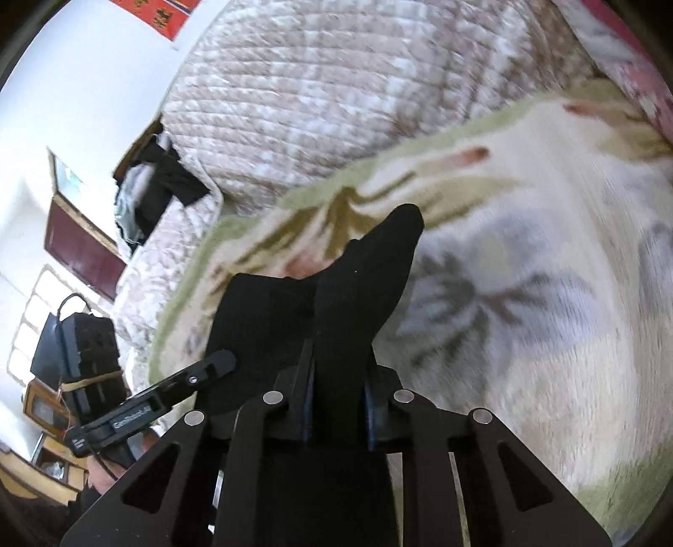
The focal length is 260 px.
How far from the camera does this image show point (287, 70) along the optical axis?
0.36 meters

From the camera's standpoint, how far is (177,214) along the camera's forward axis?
1.837 feet

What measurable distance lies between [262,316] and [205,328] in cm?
24.7

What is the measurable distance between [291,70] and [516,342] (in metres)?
0.53

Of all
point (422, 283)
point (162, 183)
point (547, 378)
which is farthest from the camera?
point (162, 183)

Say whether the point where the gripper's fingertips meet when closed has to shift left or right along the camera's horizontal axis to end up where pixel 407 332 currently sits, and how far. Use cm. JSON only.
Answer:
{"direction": "right", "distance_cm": 5.4}

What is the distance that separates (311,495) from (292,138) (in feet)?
1.73

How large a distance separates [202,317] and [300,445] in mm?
423

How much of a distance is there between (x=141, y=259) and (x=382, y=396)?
665mm

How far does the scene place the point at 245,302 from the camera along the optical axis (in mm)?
208

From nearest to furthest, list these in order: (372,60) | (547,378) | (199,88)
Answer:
(547,378)
(372,60)
(199,88)

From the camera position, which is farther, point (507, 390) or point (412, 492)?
point (507, 390)

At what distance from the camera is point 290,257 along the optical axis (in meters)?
0.39

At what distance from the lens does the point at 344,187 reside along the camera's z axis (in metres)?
0.39

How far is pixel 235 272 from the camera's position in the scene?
0.43 meters

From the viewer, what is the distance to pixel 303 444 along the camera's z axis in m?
0.07

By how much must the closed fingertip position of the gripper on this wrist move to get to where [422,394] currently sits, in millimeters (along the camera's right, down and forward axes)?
(56, 36, 21)

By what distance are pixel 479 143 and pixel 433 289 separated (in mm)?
212

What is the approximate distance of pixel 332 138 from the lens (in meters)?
0.42

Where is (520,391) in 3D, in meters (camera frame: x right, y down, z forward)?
(0.104, 0.061, 0.109)

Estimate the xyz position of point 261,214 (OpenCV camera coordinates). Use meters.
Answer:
(-0.175, -0.162, 0.592)

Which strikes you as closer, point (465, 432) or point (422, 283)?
point (465, 432)

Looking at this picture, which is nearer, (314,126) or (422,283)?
(422,283)

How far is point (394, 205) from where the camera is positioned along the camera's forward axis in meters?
0.29

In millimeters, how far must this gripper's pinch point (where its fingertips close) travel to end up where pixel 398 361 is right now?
69

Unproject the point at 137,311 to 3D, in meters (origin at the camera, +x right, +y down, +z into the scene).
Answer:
(-0.439, 0.064, 0.452)

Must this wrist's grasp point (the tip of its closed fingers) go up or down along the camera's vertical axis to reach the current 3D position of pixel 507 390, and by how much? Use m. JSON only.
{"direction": "down", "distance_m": 0.025}
